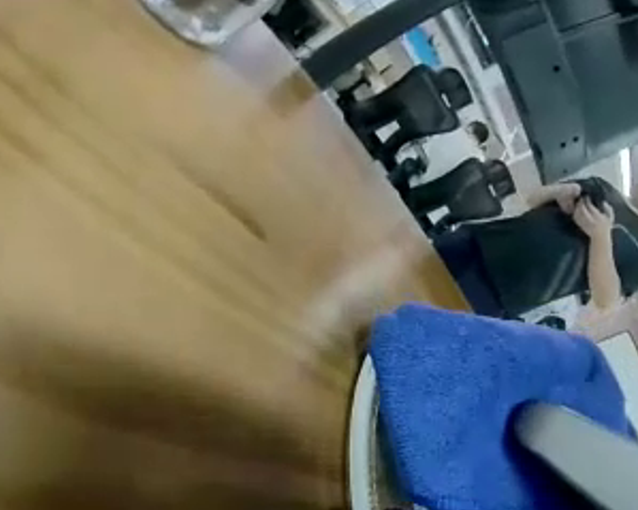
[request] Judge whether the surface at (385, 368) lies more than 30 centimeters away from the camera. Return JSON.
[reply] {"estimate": false}
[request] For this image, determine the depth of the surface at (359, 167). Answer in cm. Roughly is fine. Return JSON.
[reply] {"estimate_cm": 34}
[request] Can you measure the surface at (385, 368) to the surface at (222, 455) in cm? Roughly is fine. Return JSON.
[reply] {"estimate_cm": 8}
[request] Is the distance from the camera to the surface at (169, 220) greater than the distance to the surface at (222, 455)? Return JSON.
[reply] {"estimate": true}
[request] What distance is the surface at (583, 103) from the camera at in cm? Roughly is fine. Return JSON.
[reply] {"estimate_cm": 51}
